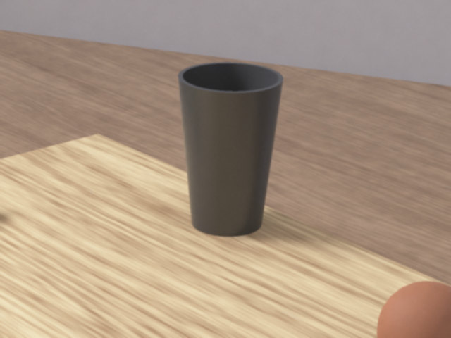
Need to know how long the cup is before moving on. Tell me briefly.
12.6 cm end to end.

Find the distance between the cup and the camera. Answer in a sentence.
That's 88.4 cm.

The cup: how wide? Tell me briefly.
Close to 6.1 cm.

